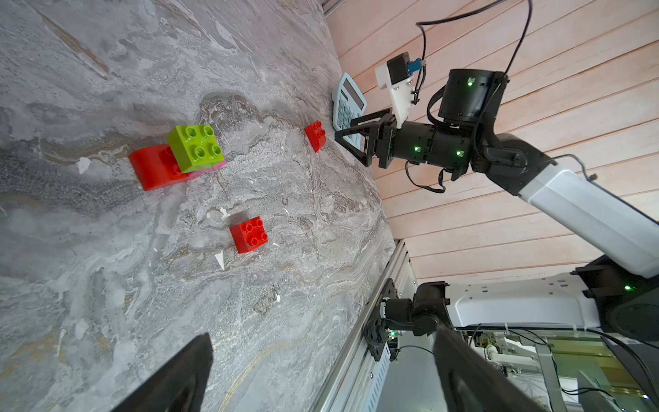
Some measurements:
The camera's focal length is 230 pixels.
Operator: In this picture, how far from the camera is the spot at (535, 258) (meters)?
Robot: approx. 0.627m
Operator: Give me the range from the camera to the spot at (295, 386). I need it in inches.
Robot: approx. 11.4in
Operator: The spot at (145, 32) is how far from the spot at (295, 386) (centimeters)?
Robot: approx. 40.8cm
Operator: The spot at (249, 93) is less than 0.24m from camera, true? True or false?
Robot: false
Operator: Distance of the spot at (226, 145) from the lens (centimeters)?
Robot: approx. 28.5cm
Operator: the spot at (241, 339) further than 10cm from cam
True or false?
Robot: true
